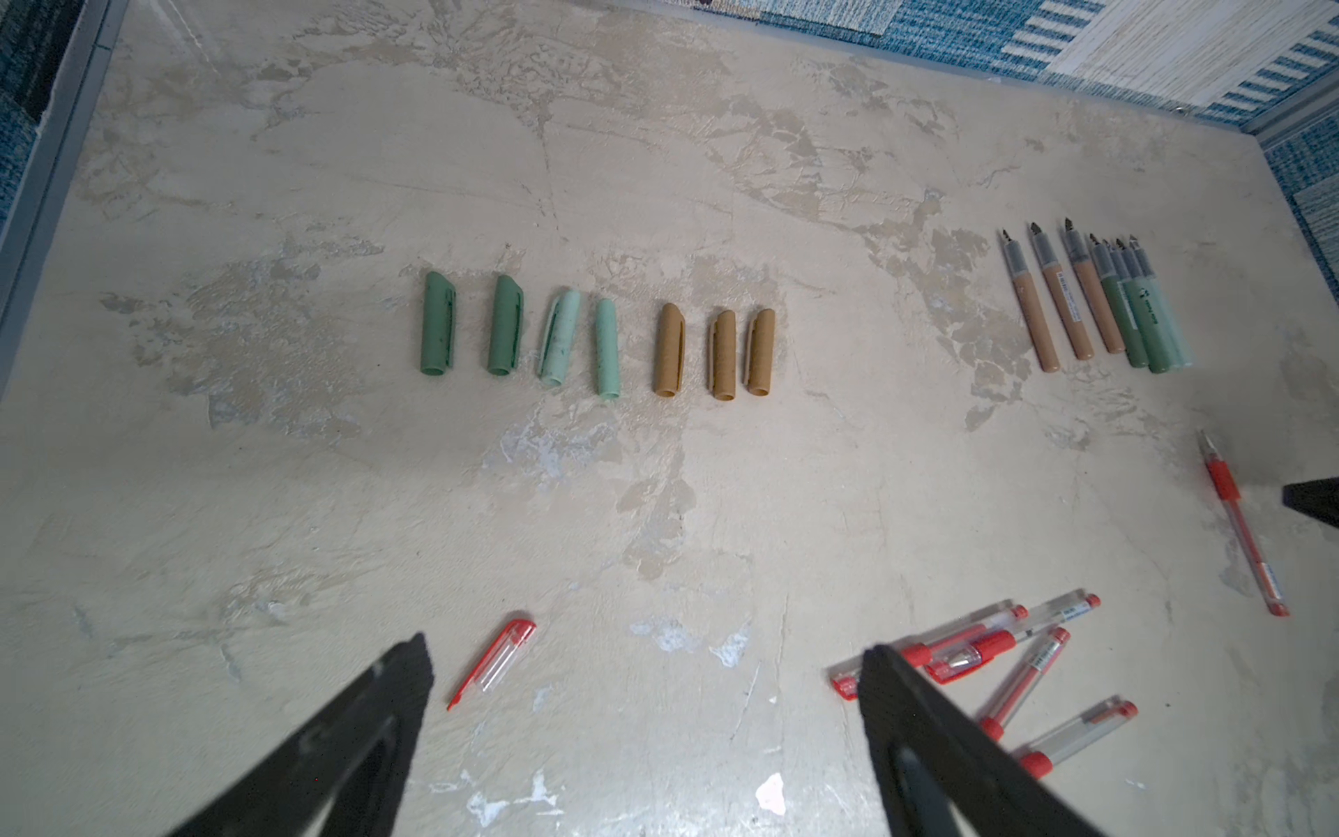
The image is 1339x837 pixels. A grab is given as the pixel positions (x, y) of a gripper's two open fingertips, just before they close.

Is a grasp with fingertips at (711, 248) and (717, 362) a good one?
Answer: No

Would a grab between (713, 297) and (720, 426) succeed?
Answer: Yes

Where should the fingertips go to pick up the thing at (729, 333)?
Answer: [[716, 299], [722, 424]]

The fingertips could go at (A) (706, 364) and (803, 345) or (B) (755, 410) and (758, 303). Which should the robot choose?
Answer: B

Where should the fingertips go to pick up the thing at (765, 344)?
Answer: [[754, 417], [761, 297]]

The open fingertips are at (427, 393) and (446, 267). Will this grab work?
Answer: Yes

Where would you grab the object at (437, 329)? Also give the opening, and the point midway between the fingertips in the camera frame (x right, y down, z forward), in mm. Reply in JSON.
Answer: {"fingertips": [[436, 258], [439, 402]], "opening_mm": 87, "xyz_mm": [-121, -43, 278]}

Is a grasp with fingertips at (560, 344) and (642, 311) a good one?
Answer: No

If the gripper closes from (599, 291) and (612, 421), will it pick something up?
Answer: Yes

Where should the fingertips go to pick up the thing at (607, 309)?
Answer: [[578, 352], [632, 354]]

